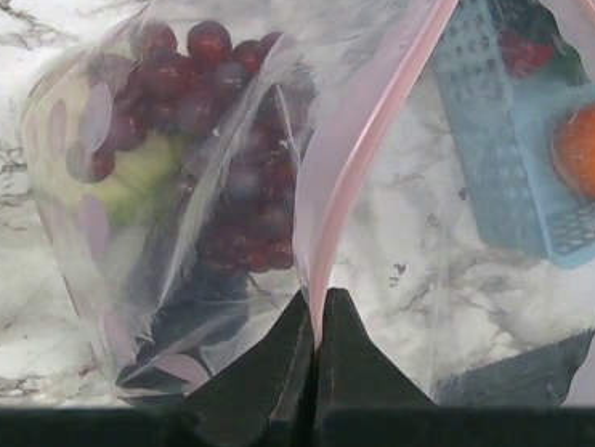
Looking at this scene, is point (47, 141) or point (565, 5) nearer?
point (565, 5)

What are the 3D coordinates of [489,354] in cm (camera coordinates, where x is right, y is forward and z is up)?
(15.6, 49.6, -10.6)

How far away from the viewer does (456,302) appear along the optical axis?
0.48m

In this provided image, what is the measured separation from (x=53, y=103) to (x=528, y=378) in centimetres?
41.2

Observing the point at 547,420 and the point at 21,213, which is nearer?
the point at 547,420

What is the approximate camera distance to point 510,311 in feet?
1.65

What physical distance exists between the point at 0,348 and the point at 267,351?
0.32 metres

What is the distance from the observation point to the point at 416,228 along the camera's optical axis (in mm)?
469

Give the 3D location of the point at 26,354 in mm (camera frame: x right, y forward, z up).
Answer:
(-157, 380, -77)

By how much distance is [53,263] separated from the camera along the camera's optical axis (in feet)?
1.26

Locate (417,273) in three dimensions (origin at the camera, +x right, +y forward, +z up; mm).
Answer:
(91, 470, -38)

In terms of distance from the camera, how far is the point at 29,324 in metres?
0.38

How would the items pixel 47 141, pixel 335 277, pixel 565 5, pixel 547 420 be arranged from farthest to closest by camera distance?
pixel 335 277
pixel 47 141
pixel 565 5
pixel 547 420

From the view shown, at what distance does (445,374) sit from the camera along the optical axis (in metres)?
0.48

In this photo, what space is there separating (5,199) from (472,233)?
326 millimetres

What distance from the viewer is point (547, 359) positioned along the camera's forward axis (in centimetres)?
51.8

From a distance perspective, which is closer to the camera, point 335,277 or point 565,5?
point 565,5

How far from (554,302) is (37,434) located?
0.54 metres

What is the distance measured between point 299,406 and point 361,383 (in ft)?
0.04

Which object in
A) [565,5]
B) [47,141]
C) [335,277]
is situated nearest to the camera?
[565,5]

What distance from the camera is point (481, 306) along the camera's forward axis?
1.613 ft

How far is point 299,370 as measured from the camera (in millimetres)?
93

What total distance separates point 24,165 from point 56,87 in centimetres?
5.1
